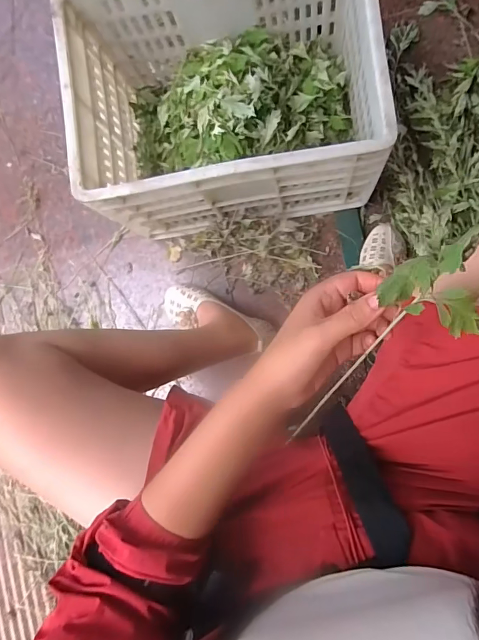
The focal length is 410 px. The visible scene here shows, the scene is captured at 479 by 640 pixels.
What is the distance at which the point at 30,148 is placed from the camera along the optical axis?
0.963 metres

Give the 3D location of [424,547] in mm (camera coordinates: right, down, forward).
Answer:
(137, 167, 297)

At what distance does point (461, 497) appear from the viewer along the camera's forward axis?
1.120 feet

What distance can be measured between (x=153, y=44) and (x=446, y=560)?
818 mm

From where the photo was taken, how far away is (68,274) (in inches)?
36.46

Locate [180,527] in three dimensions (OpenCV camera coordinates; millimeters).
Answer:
(-42, 149, 301)

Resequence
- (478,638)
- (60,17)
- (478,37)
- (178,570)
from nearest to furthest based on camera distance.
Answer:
1. (478,638)
2. (178,570)
3. (60,17)
4. (478,37)

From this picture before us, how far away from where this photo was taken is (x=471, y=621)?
0.197m

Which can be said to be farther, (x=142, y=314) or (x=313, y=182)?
(x=142, y=314)

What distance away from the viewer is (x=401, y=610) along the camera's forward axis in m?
0.219

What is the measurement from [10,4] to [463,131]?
1.023 metres

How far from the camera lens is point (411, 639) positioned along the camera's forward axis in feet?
0.669

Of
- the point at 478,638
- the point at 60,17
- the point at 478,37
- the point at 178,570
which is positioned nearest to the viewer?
the point at 478,638

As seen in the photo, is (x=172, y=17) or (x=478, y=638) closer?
(x=478, y=638)

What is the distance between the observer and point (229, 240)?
80.4 centimetres

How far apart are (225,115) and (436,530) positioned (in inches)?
23.89

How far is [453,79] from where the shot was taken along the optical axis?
0.783 m

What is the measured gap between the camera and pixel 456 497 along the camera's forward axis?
34.4cm

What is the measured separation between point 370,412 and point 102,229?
0.721 metres

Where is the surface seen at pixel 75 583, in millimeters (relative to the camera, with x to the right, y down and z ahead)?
(-115, 185, 299)

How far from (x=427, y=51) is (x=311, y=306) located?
0.802m

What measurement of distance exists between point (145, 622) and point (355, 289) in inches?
10.77
